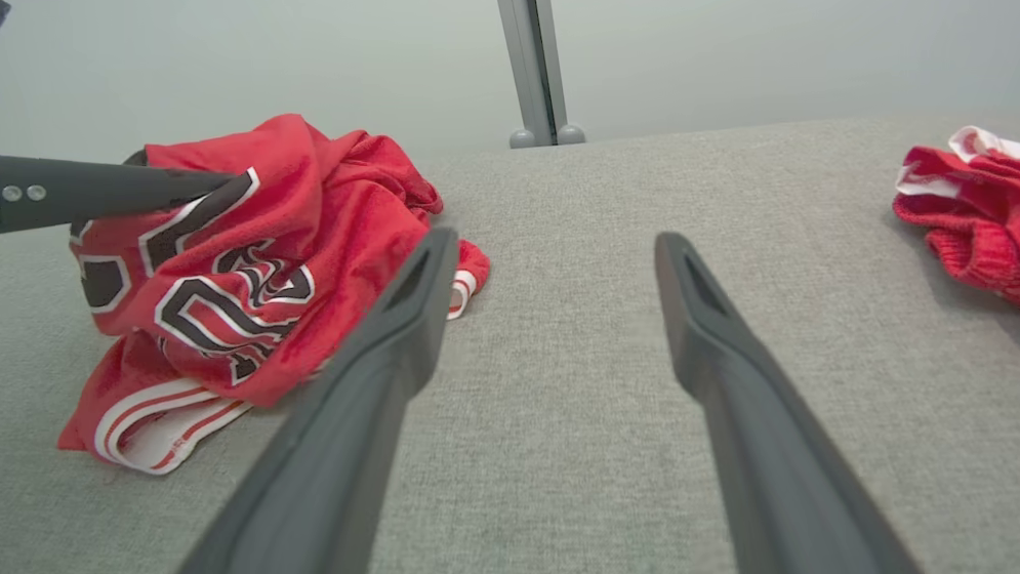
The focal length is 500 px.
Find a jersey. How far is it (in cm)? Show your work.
Pixel: (245, 263)
Opposite edges: (67, 449), (332, 138)
Size in pixels = sqrt((332 - 67)**2 + (449 - 138)**2) = 409 px
Physical size ~ 17.5 cm
Distance from the camera = focal length * physical size / size in pixels = 500 * 17.5 / 409 = 21.4 cm
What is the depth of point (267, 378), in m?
0.209
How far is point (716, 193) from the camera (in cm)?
31.9
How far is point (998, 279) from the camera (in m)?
0.199
